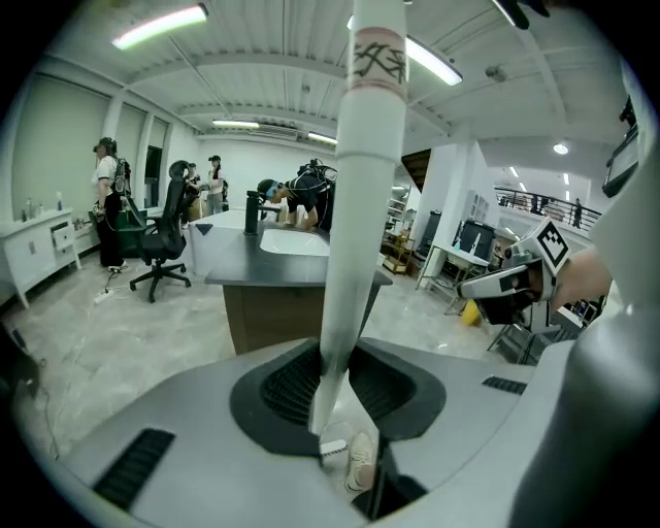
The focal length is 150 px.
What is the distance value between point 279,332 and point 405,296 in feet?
6.29

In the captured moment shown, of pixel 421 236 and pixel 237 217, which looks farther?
pixel 421 236

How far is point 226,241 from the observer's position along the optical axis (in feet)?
4.54

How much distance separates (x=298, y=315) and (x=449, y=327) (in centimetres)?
183.8

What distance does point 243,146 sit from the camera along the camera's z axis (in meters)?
3.53

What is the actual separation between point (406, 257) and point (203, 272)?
315.5 centimetres

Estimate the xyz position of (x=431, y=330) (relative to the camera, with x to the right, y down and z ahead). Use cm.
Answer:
(103.4, 70.2, 136.6)

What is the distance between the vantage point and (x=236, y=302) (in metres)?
0.36

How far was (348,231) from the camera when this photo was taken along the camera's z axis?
0.209ft

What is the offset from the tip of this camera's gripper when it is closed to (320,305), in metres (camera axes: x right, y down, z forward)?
(-0.039, 0.075, 0.340)

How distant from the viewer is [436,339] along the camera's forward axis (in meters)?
1.24

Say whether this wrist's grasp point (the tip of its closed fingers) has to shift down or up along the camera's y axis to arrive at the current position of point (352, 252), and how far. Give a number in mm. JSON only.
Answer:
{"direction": "up", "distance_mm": 58}

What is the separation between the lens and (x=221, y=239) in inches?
53.56

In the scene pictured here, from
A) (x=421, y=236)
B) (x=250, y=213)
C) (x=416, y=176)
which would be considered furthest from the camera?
(x=416, y=176)

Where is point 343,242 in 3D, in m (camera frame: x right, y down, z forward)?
(0.006, -0.008, 0.066)

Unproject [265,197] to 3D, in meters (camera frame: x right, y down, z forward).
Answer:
(-0.586, -0.584, 1.281)

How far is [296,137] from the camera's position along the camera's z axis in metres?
3.48

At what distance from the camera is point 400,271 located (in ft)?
8.73

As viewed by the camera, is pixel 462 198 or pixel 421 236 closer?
pixel 462 198

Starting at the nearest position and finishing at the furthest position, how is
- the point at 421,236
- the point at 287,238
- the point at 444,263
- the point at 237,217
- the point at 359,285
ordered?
the point at 359,285
the point at 287,238
the point at 237,217
the point at 444,263
the point at 421,236

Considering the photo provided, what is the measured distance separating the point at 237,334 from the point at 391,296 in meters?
1.82

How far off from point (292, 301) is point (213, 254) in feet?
4.89

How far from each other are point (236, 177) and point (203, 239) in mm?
3708

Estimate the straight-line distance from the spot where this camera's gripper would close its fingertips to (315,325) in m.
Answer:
0.40

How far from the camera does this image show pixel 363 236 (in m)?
0.06

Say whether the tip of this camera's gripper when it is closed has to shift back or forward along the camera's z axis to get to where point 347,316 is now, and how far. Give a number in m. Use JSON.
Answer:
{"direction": "back", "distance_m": 0.031}

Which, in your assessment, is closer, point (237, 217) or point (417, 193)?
point (237, 217)
